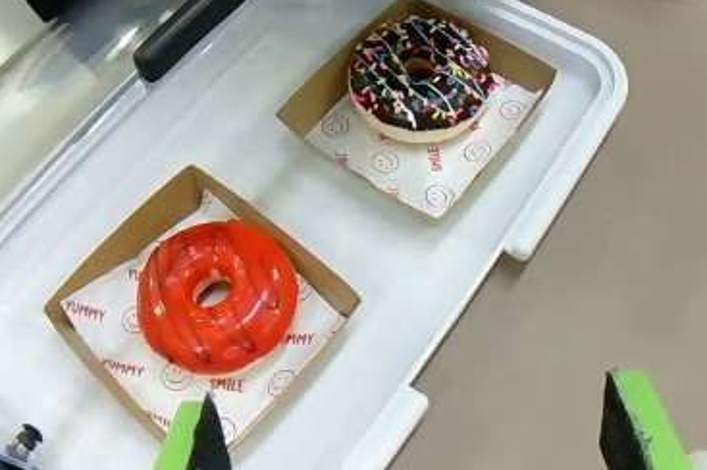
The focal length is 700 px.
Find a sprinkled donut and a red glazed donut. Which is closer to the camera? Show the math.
Sprinkled donut: pixel (420, 76), depth ≈ 45.0 cm
Red glazed donut: pixel (214, 339), depth ≈ 35.8 cm
Comparison: 35.8 < 45.0
Closer to the camera: red glazed donut
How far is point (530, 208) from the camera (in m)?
0.412
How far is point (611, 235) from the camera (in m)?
0.433
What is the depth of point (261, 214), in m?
0.400
